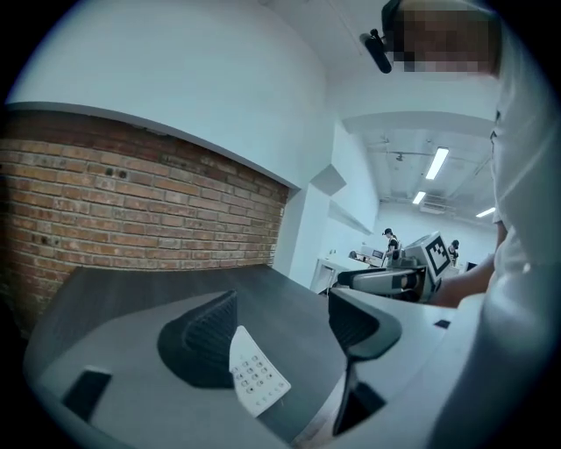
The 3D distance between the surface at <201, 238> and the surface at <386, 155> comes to 138.7 inches.
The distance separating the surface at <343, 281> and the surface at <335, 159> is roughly 37.6 inches.
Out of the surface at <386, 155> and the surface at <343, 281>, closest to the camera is the surface at <343, 281>.
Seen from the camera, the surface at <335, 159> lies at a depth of 35.2 inches.
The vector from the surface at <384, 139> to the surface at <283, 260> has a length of 110.6 inches.
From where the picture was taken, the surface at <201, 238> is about 26.8 inches away.
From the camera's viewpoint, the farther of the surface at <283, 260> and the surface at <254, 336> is the surface at <283, 260>.
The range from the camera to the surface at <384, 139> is 72.3 inches.
